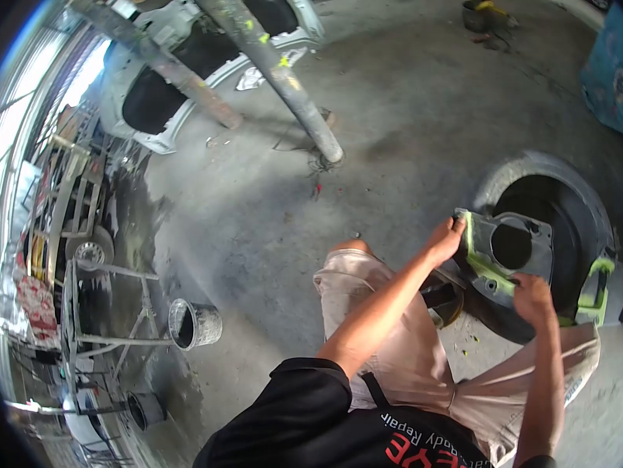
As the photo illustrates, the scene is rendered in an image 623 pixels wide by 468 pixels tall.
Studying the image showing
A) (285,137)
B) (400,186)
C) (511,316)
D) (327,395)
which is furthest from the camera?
(285,137)

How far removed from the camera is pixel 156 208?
1592mm

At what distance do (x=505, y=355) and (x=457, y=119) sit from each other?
0.911m

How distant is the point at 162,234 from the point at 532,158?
1.932 meters

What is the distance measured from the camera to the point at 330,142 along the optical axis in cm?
81.3

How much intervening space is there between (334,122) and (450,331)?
991mm

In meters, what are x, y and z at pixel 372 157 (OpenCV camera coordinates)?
(0.235, -0.303, 0.892)

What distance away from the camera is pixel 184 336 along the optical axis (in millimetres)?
892

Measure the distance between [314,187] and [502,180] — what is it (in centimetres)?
69.6

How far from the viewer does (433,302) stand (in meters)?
0.502

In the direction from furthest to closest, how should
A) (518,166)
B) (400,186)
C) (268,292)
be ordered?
(268,292), (400,186), (518,166)

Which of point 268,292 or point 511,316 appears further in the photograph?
point 268,292

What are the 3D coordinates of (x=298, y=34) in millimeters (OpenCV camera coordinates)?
(-118, -1225, 1093)

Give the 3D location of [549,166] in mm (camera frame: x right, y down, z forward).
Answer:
(683, -207, 414)

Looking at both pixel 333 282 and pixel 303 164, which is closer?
pixel 333 282

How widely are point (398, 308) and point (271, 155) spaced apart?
0.966 meters

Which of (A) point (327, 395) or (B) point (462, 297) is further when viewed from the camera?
(B) point (462, 297)

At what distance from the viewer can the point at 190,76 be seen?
89.2 cm

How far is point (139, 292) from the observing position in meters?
1.467

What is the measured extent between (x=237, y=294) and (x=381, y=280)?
0.737 meters

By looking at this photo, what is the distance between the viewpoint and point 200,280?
1.144 metres

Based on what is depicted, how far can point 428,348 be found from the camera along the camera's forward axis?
0.416 m

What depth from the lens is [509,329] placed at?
395 millimetres
